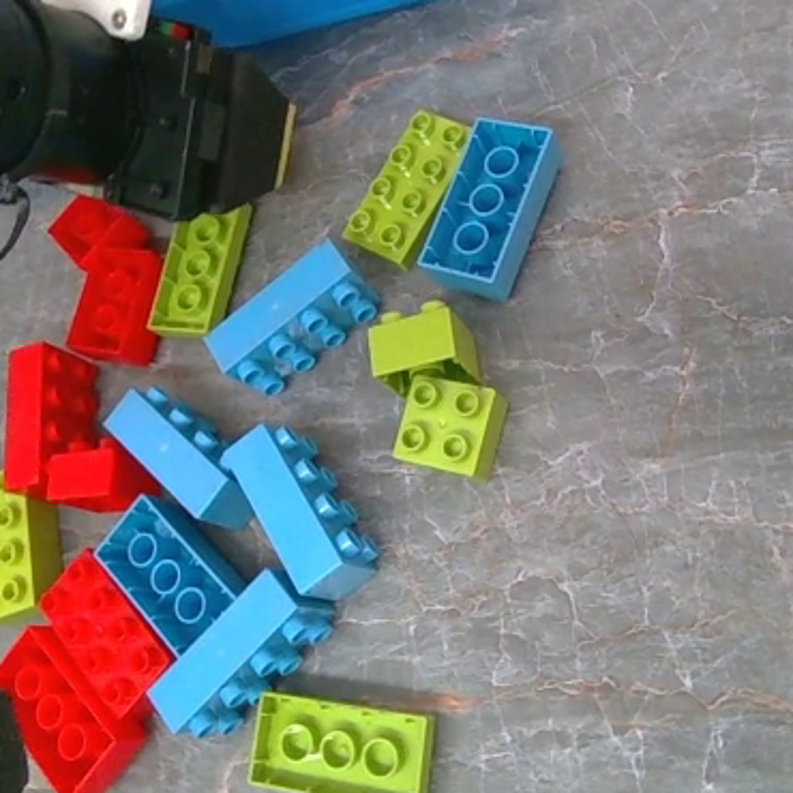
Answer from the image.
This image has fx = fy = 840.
Q: Based on the image, should the gripper go right or left to steer clear of the long yellow-green three-by-two brick at (339, 753)?
A. left
B. right
A: B.
Q: which direction should the gripper slide sideways so it gets farther from the light-blue brick at (324, 556)?
A. right
B. left
A: A.
Q: In this photo, which way must the light-blue brick at (324, 556) travel vertically to reach the long yellow-green three-by-two brick at (339, 753): up or down?
A. down
B. up
A: A.
